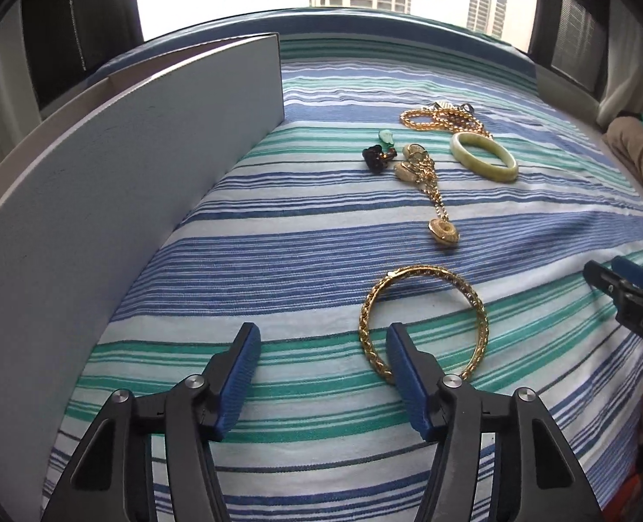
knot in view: No
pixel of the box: (128, 169)
